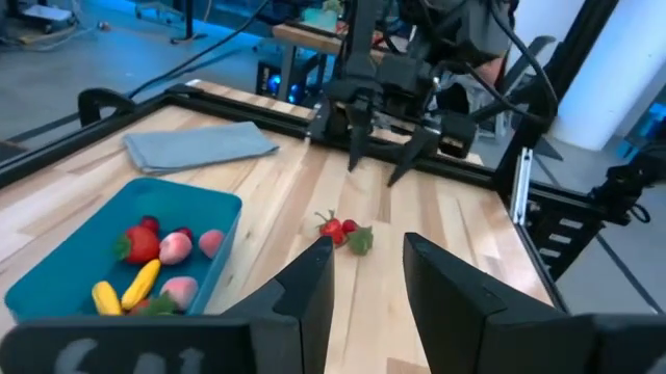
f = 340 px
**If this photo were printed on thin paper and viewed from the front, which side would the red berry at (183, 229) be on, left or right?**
left

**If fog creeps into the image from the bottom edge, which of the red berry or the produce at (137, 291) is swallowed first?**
the produce

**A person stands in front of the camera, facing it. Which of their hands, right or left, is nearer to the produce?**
right

